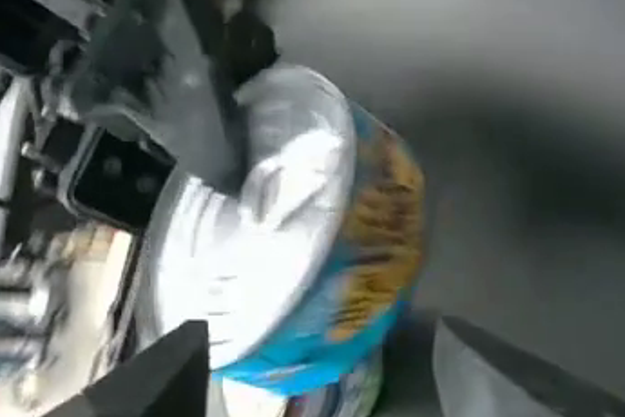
How far forward along the approach axis does the tuna can located at <285, 261> sit relative to the gripper's fingertips? [centimeters] Format: JSON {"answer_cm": 2.9}
How far laterally do the gripper fingers have to travel to be aligned with the tuna can located at <285, 261>? [centimeters] Format: JSON Count right as positive. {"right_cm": -0.7}
